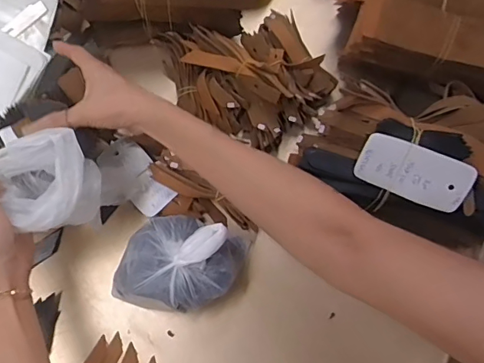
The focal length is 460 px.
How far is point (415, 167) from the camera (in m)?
0.45
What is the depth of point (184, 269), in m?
0.43
